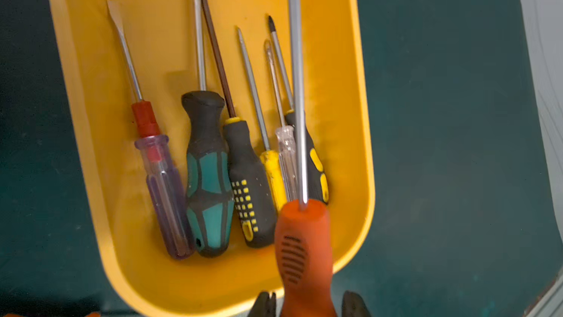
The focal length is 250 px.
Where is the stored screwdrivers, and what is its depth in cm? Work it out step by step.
Position in the image: (209, 179)
Endpoints: (181, 101), (222, 99)
Size in pixels = sqrt((222 - 181)^2 + (101 - 99)^2) = 41 px
Actual size: about 2.7 cm
Depth = focal length * actual size / size in pixels = 250 * 2.7 / 41 = 16.5 cm
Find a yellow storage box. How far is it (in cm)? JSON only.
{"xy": [186, 299], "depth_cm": 14.7}
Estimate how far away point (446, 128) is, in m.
0.311
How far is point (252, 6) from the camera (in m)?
0.203
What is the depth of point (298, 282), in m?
0.069
